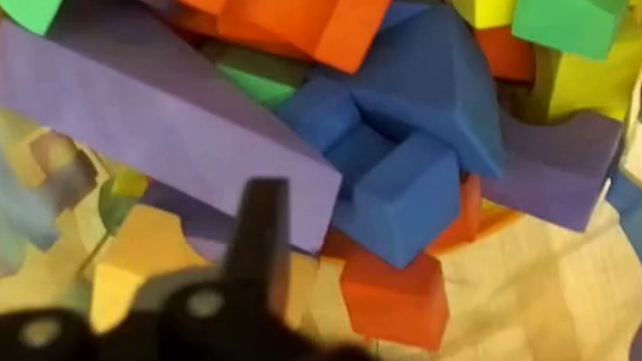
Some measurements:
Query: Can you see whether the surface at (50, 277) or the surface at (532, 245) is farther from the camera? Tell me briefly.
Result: The surface at (532, 245) is more distant.
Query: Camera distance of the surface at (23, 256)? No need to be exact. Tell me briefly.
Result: Around 36 centimetres.
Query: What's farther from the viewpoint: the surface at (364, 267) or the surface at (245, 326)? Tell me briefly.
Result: The surface at (364, 267), I'd say.
